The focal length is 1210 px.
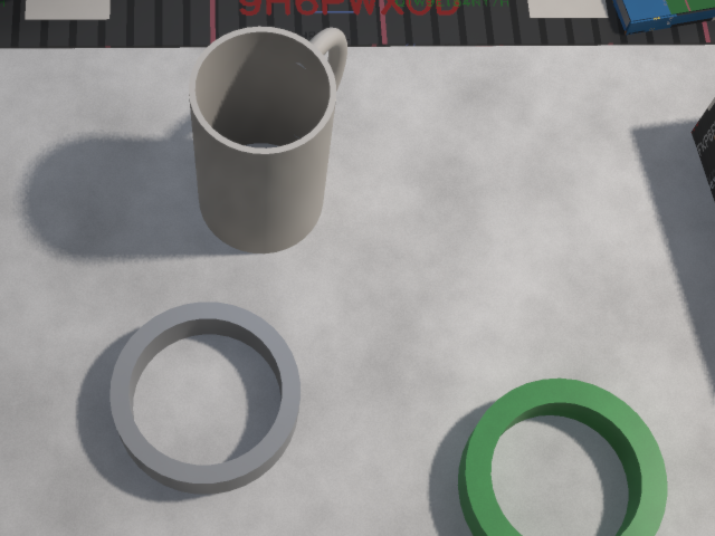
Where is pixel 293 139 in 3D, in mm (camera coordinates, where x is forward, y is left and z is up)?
(667, 35, 71)

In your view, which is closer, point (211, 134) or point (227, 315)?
point (211, 134)

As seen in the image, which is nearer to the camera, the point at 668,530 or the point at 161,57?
the point at 668,530

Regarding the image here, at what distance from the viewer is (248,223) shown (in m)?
0.62

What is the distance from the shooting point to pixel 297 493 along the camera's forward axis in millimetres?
610

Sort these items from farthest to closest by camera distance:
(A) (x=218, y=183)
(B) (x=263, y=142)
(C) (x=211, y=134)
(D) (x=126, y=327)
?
(B) (x=263, y=142) > (D) (x=126, y=327) > (A) (x=218, y=183) > (C) (x=211, y=134)

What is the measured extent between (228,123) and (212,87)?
48 mm

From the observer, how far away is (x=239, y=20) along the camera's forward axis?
28.08 inches

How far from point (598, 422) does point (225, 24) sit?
314mm

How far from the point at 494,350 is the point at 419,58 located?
0.18m

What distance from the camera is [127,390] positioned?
1.965 ft

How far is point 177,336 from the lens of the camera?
630 millimetres

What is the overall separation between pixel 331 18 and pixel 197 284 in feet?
0.61

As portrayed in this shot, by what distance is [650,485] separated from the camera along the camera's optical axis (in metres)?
0.60

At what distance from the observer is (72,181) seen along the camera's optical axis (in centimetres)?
66.7

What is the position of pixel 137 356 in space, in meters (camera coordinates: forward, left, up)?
(0.606, 0.110, -0.045)

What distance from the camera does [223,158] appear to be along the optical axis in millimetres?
567
